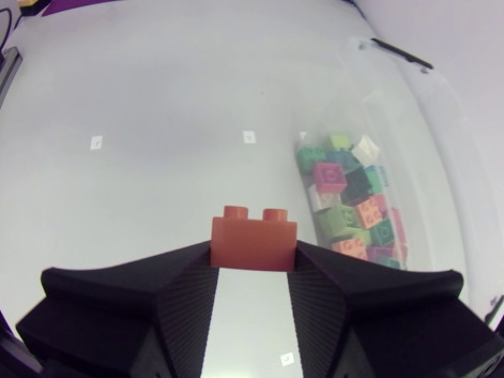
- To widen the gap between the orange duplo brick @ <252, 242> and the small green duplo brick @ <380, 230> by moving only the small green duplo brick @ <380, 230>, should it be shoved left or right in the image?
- Right.
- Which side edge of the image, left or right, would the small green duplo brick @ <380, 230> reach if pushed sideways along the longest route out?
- Left.
